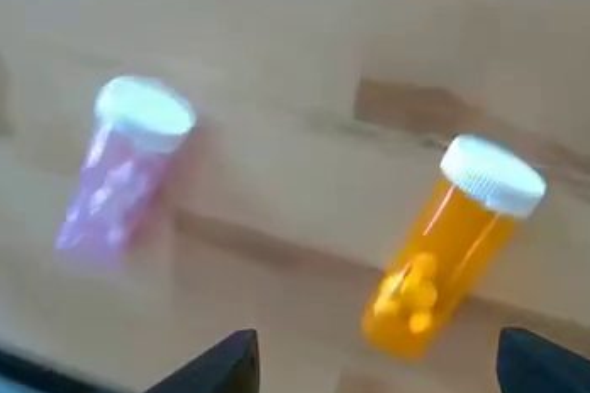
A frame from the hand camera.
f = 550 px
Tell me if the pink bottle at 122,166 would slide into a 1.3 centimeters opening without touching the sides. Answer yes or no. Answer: no
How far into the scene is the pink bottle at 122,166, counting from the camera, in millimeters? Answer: 180 millimeters
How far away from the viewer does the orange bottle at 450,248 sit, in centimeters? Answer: 14.3 centimeters
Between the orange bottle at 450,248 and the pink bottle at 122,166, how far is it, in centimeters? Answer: 11.0 centimeters
